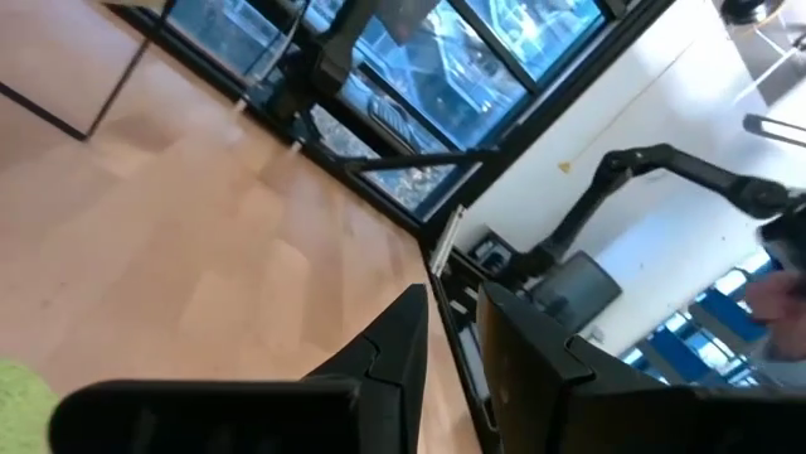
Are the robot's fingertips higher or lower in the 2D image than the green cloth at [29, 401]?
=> higher
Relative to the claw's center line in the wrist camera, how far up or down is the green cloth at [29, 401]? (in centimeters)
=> down by 6.7
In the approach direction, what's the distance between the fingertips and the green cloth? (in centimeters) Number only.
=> 3.6
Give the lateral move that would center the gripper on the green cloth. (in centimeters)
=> left by 16.6
